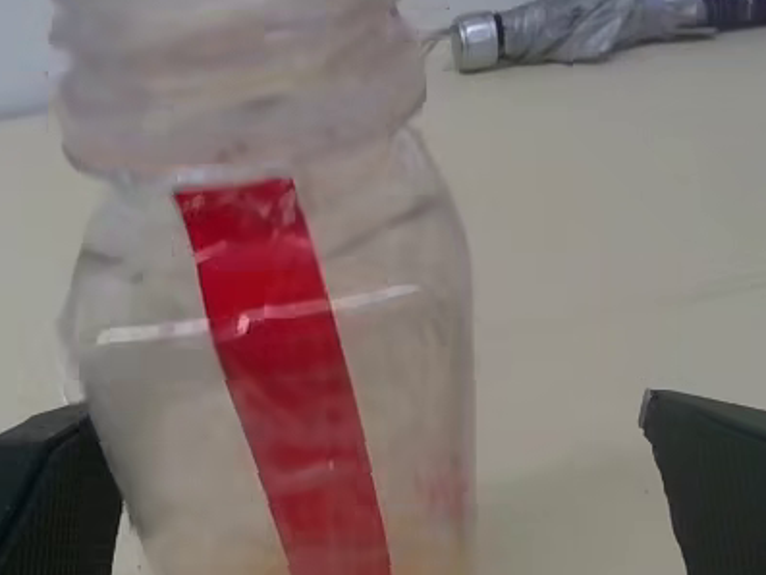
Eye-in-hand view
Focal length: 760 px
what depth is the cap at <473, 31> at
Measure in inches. Roughly 19.0 in.
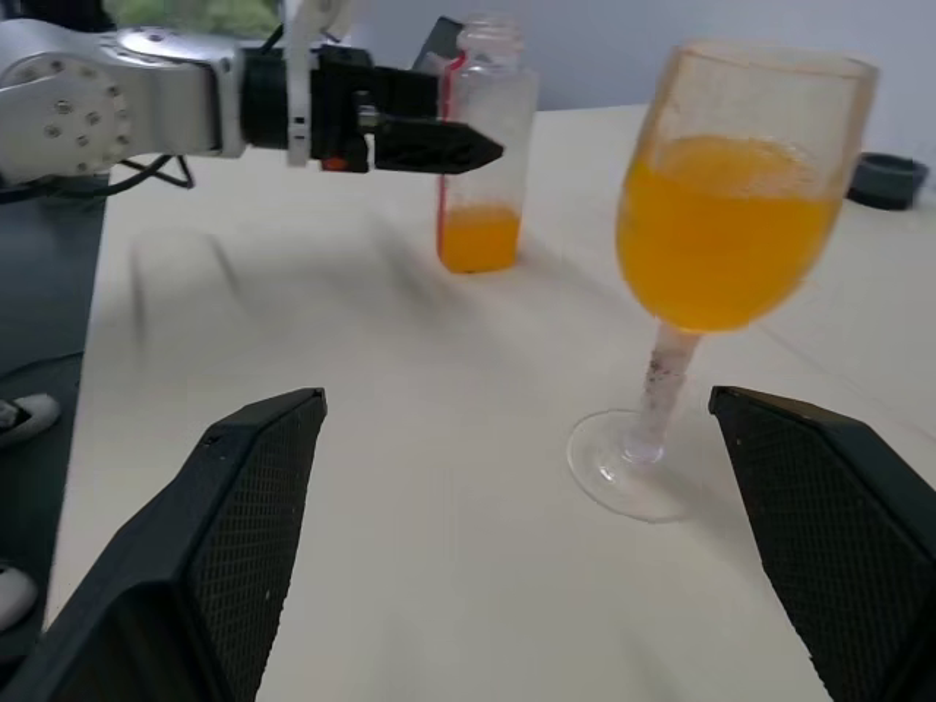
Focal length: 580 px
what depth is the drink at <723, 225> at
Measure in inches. Roughly 6.9 in.
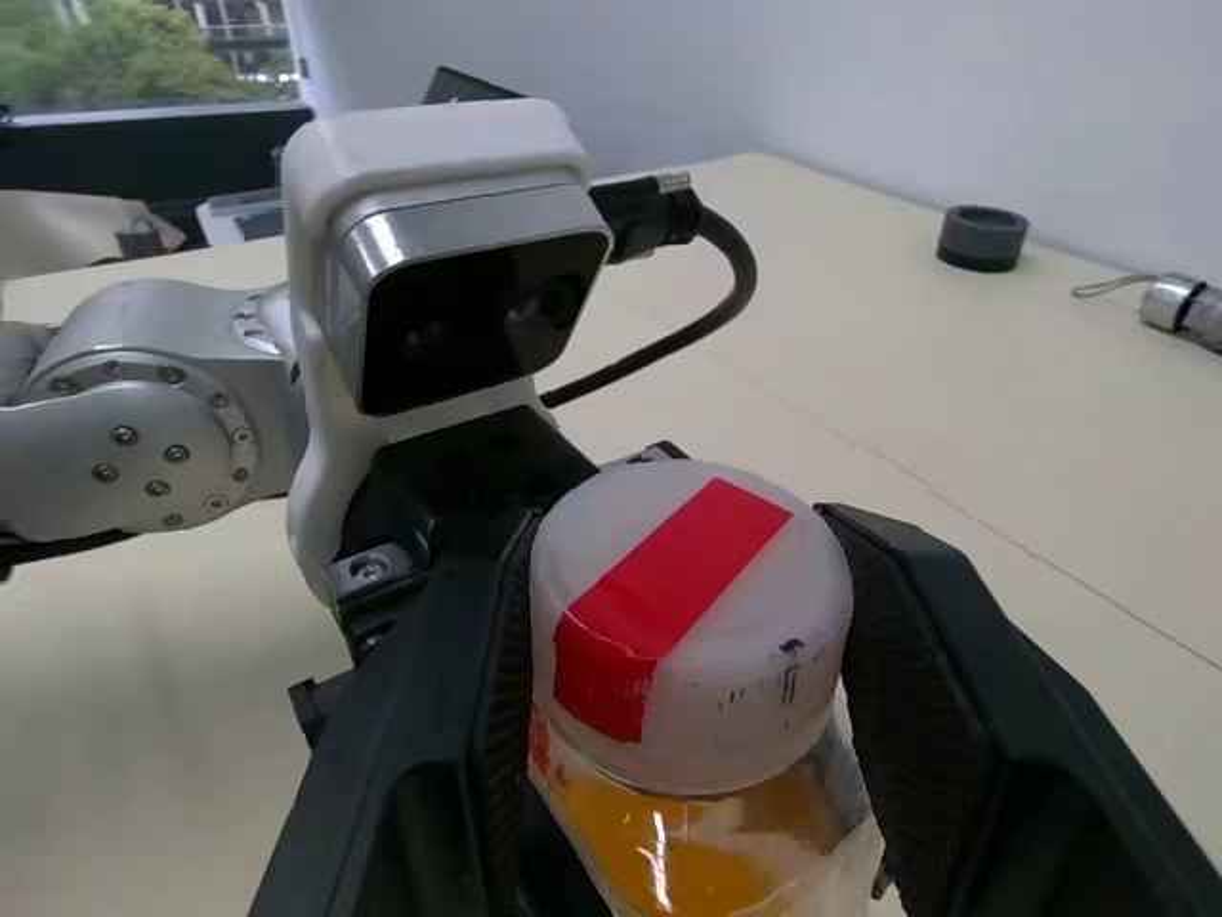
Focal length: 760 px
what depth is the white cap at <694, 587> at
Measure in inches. Roughly 3.3 in.
